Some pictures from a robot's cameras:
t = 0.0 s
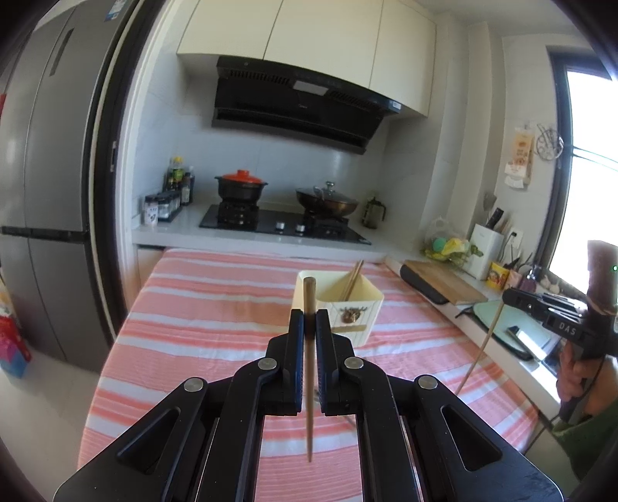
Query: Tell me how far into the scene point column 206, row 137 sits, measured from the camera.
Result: 43.9 inches
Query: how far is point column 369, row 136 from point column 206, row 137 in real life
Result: 36.1 inches
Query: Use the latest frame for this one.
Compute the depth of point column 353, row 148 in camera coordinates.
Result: 50.3 inches
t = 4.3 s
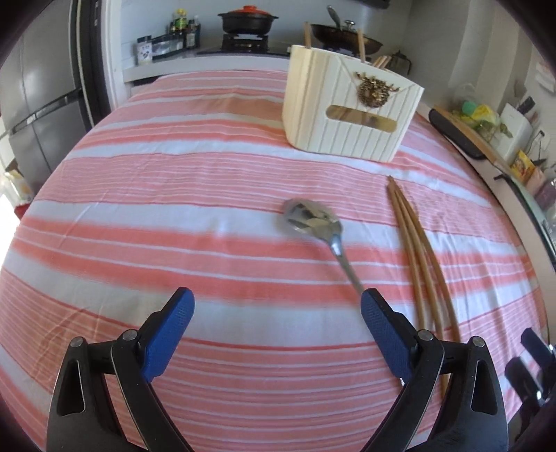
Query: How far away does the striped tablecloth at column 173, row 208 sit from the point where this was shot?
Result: 6.7 inches
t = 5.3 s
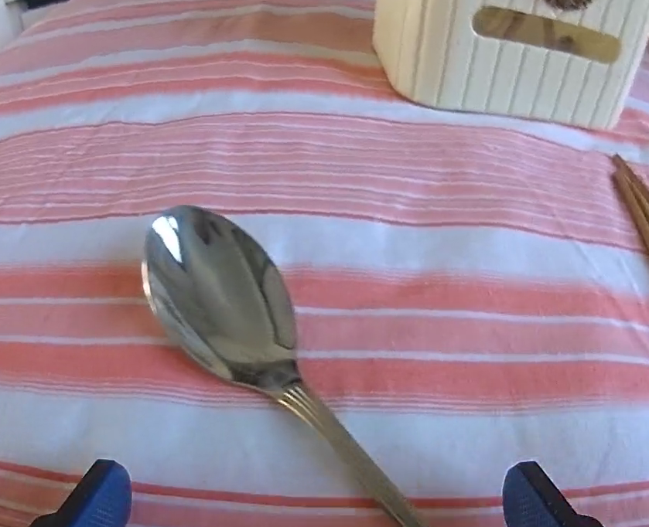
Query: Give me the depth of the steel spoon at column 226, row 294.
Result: 5.5 inches
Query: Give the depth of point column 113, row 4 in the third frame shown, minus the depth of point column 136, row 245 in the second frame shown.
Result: 11.8 inches
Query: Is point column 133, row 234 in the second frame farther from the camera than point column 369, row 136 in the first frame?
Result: no
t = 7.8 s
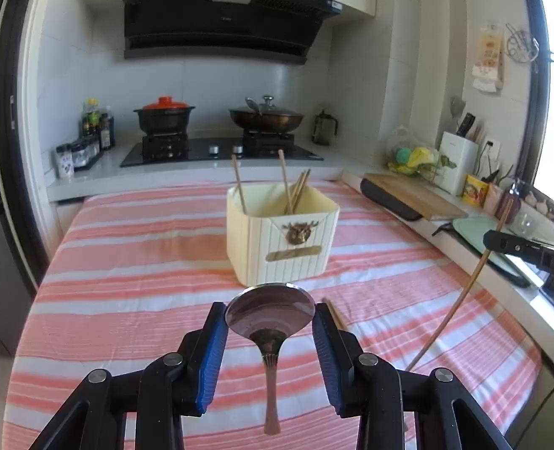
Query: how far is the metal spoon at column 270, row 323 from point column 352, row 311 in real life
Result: 11.8 inches
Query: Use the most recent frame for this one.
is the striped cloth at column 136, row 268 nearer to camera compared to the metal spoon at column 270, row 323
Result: no
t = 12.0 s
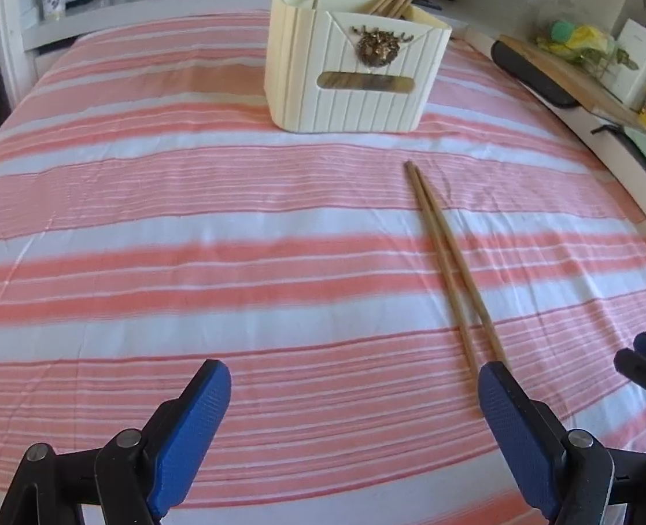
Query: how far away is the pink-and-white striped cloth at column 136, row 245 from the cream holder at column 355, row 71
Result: 9.1 inches
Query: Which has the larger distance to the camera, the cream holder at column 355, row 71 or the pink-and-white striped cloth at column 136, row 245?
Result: the cream holder
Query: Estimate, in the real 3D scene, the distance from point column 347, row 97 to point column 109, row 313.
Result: 10.5 inches
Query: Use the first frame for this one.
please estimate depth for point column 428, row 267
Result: 34.1 inches
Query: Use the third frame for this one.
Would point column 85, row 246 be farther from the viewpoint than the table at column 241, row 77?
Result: no
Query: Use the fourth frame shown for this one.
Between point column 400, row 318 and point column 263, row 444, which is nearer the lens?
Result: point column 263, row 444
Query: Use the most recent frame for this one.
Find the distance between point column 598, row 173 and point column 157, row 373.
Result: 23.3 inches
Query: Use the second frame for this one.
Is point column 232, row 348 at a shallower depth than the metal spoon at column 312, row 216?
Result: yes
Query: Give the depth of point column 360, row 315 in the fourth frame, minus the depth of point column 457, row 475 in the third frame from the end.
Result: 10.1 inches
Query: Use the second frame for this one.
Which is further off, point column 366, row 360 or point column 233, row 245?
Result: point column 233, row 245
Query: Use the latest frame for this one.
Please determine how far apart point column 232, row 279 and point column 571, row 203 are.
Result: 14.8 inches
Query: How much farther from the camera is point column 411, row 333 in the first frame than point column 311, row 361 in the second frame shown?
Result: 17.8 inches
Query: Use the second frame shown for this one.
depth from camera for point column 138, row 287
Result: 4.9 inches
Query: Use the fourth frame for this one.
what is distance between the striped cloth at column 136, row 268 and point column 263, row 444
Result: 13.6 inches
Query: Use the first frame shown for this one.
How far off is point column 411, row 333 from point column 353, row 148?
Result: 43.3 inches
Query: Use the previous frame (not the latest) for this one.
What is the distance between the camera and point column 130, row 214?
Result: 22.3 inches
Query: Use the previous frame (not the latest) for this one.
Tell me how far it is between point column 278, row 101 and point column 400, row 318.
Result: 49.2 inches
